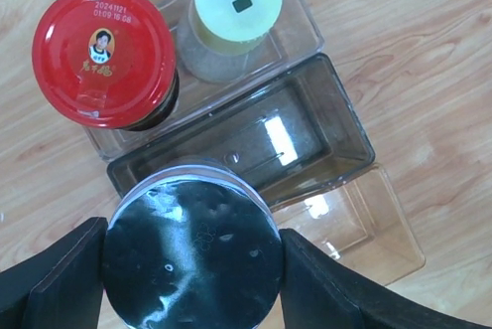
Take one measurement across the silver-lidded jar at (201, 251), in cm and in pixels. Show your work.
True span: about 5.4 cm
Edge pixels: (121, 317), (263, 201)
Span in the image = sqrt((263 - 121)^2 + (317 - 201)^2) = 183 px
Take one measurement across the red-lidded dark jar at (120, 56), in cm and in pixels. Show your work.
True span: about 6.5 cm
Edge pixels: (32, 56), (175, 56)
Span in the image = 175 - 32 = 143 px
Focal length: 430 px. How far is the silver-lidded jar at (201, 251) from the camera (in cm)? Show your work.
Distance = focal length * true span / span in the image = 430 * 5.4 / 183 = 12.7 cm
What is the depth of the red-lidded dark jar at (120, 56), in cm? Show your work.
Distance = focal length * true span / span in the image = 430 * 6.5 / 143 = 19.5 cm
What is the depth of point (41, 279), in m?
0.091
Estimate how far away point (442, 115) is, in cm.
34.5
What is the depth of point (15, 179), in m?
0.338
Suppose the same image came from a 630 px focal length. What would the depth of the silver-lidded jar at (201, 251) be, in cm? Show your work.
Distance = focal length * true span / span in the image = 630 * 5.4 / 183 = 18.6 cm
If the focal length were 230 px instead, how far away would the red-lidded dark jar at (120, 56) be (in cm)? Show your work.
Distance = focal length * true span / span in the image = 230 * 6.5 / 143 = 10.5 cm
